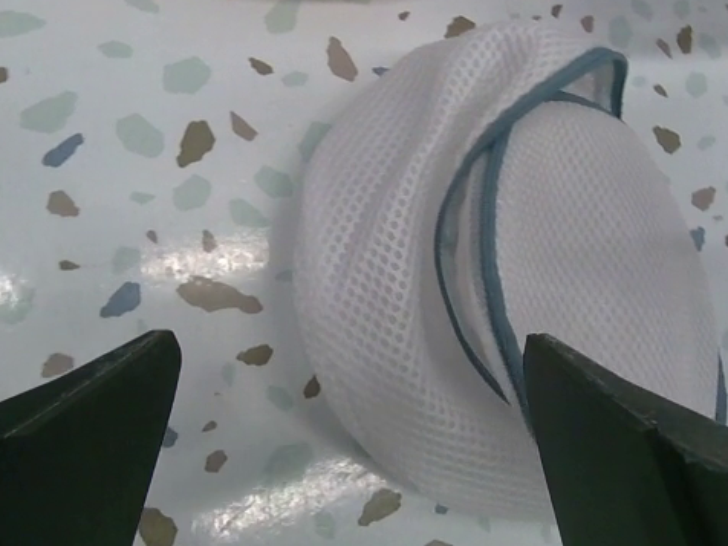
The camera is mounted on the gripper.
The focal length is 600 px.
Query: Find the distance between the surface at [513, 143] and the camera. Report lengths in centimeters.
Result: 20.0
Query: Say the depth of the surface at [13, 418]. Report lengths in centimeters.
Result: 9.1
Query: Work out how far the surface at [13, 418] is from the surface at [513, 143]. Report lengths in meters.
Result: 0.164
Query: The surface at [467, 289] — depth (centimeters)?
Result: 18.8
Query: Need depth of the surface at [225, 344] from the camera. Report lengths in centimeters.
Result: 22.3
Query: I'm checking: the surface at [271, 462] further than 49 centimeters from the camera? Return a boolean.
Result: False
